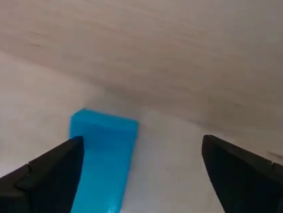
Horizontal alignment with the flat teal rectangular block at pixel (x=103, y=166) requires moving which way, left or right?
left

